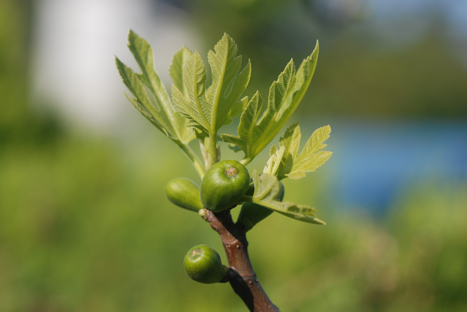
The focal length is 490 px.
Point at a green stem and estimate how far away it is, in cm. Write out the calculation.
Position in the image: (193, 159)
Edge pixels: (181, 143), (204, 174)
Size in pixels = √((204 − 181)² + (174 − 143)²) = 39 px
Physical size ≈ 1.5 cm
Depth = focal length × physical size ÷ size in pixels = 490 × 1.5 ÷ 39 = 18.8 cm
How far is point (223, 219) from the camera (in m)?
0.180
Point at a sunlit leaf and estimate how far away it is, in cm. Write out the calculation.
Position in the image: (274, 110)
Edge pixels: (241, 147), (318, 48)
Size in pixels = √((318 − 241)² + (147 − 48)²) = 125 px
Physical size ≈ 4.4 cm
Depth = focal length × physical size ÷ size in pixels = 490 × 4.4 ÷ 125 = 17.2 cm
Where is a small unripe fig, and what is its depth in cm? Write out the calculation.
Position in the image: (223, 185)
Edge pixels: (204, 207), (242, 164)
Size in pixels = √((242 − 204)² + (207 − 164)²) = 57 px
Physical size ≈ 1.9 cm
Depth = focal length × physical size ÷ size in pixels = 490 × 1.9 ÷ 57 = 16.3 cm
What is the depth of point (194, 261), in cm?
17.0
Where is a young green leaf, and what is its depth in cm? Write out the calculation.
Position in the image: (159, 94)
Edge pixels: (128, 34), (201, 176)
Size in pixels = √((201 − 128)² + (176 − 34)²) = 160 px
Physical size ≈ 6.4 cm
Depth = focal length × physical size ÷ size in pixels = 490 × 6.4 ÷ 160 = 19.6 cm
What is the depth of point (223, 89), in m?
0.168
